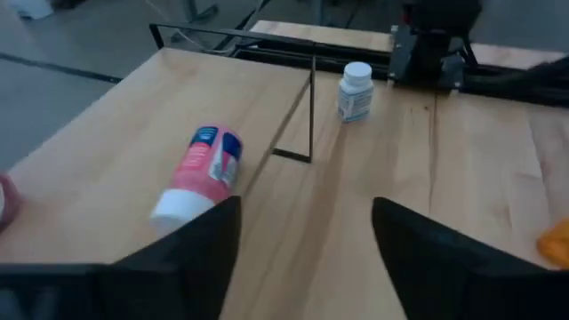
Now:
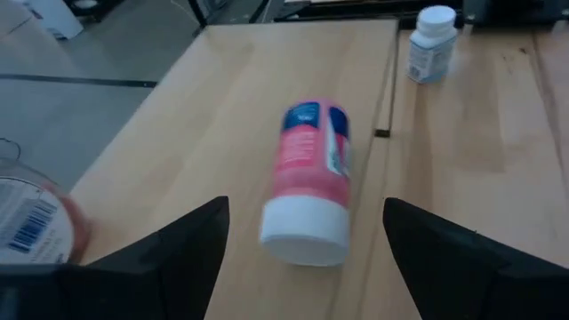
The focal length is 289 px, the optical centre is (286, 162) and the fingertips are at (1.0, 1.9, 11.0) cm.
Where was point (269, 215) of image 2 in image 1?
[161, 201]
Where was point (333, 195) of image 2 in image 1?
[208, 193]
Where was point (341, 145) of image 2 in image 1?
[226, 161]
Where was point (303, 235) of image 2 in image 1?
[171, 214]
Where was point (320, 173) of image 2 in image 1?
[202, 177]
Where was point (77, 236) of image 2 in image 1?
[6, 211]
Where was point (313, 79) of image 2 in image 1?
[232, 108]
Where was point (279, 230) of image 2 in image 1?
[162, 211]
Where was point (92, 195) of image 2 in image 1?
[27, 178]
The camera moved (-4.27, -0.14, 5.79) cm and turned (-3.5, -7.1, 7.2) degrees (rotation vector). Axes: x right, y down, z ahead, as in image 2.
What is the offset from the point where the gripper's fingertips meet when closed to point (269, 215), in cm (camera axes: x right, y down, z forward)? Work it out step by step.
In image 1: (161, 201)
Lens distortion: small
Without the rotation = (161, 201) rotated by (3.5, 7.1, -7.2) degrees = (207, 194)
Parallax in x = 207 - 269 = -62 px
Pixels from centre = 207 - 286 = -79 px
Depth = (focal length · move right - pixels from centre · move ahead) / parallax = (289 · (-4.27) - (-79) · 5.79) / (-62) = (-1234.03 - (-457.41)) / (-62) = -776.62 / (-62) = 12.5 cm
Right of the camera = (x - centre x) · depth / focal length = (269 - 286) · 12.5 / 289 = -0.7 cm
Down from the camera = (y - centre y) · depth / focal length = (215 - 162) · 12.5 / 289 = 2.3 cm
Offset = (right, down, depth) - fingertips = (-0.7, 2.3, 12.5) - (1.0, 1.9, 11.0) = (-1.7, 0.4, 1.5) cm
Would the fingertips close on that exact spot? maybe
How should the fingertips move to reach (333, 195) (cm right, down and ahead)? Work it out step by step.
In image 1: (208, 193)
Lens distortion: small
Without the rotation = (208, 193) rotated by (3.5, 7.1, -7.2) degrees = (249, 182)
Parallax in x = 249 - 333 = -84 px
Pixels from centre = 249 - 286 = -37 px
Depth = (focal length · move right - pixels from centre · move ahead) / parallax = (289 · (-4.27) - (-37) · 5.79) / (-84) = (-1234.03 - (-214.23)) / (-84) = -1019.8 / (-84) = 12.1 cm
Right of the camera = (x - centre x) · depth / focal length = (333 - 286) · 12.1 / 289 = 2.0 cm
Down from the camera = (y - centre y) · depth / focal length = (195 - 162) · 12.1 / 289 = 1.4 cm
Offset = (right, down, depth) - fingertips = (2.0, 1.4, 12.1) - (1.0, 1.9, 11.0) = (1.0, -0.5, 1.1) cm
Would the fingertips close on that exact spot? maybe
